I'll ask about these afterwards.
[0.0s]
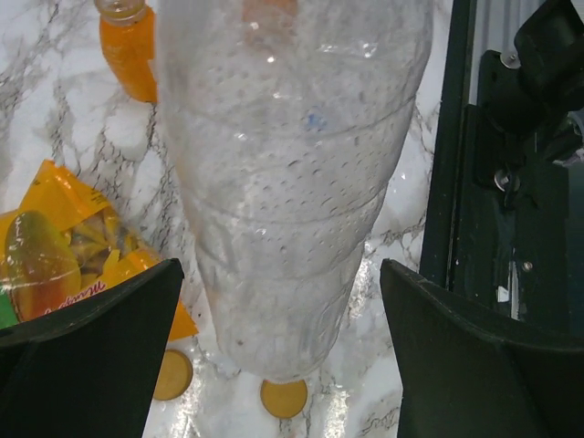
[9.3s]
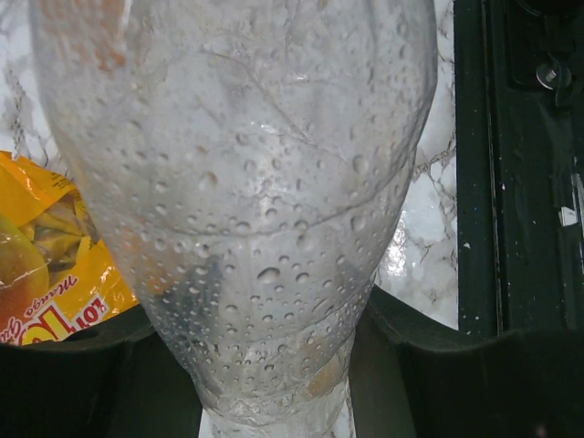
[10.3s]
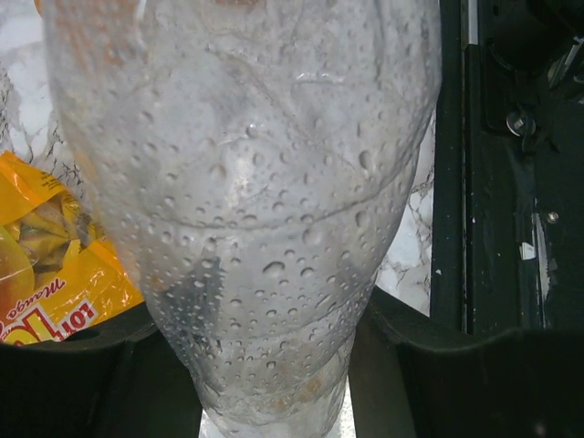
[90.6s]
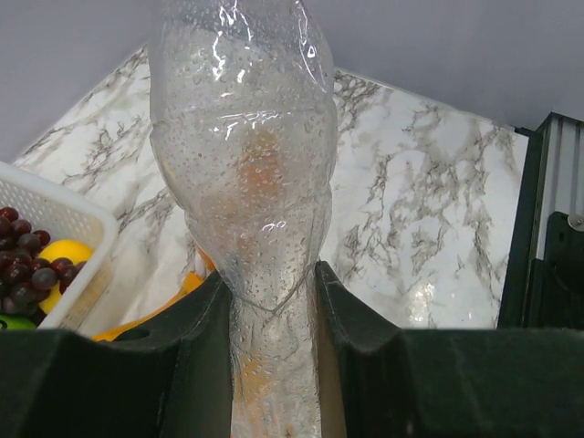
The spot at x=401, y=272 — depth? 0.47 m
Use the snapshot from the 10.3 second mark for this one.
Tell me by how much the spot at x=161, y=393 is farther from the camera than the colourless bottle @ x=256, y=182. 0.03 m
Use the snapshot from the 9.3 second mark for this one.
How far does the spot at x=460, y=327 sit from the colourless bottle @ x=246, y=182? 0.27 m
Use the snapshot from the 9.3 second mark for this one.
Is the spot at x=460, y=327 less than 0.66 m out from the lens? Yep
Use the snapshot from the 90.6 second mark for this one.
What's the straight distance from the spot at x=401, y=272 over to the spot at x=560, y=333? 0.45 m
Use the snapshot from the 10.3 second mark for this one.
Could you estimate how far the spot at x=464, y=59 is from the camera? 0.39 m
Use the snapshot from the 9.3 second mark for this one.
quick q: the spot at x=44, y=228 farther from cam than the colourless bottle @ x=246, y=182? Yep
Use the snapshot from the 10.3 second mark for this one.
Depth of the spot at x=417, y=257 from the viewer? 0.31 m
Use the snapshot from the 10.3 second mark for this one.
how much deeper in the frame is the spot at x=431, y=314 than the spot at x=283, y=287 0.23 m
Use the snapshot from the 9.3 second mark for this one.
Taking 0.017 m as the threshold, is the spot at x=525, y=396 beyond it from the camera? Yep
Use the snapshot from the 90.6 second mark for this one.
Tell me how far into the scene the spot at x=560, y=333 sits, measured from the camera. 0.03 m
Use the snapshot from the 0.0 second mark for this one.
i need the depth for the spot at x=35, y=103 0.37 m
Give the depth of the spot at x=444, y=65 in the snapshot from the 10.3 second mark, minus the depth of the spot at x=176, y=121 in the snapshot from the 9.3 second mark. 0.33 m
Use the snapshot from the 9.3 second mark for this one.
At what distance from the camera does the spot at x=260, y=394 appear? 0.10 m
